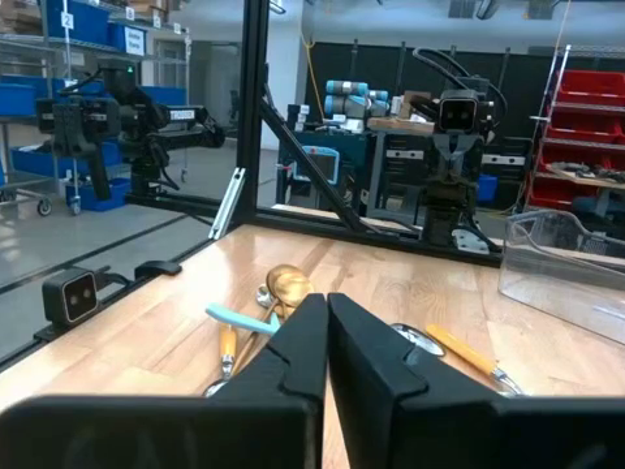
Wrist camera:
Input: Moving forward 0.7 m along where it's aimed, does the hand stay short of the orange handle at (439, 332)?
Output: no
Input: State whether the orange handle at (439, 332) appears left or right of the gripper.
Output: right
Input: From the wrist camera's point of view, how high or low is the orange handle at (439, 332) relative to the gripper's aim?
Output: down 0.209 m
